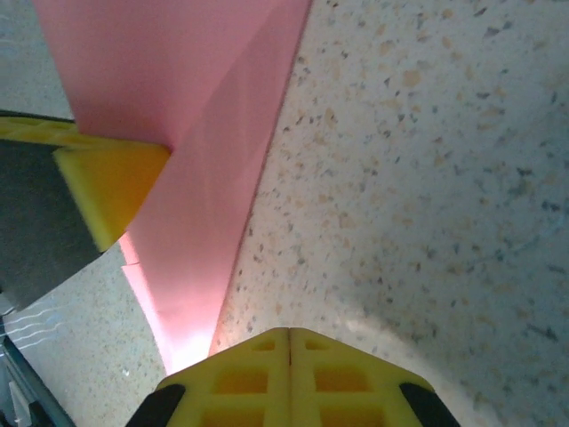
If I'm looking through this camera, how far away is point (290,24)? Around 100 mm.
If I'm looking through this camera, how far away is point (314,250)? Around 110 mm.
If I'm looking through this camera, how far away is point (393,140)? Around 87 mm.
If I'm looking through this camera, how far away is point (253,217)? Around 126 mm.
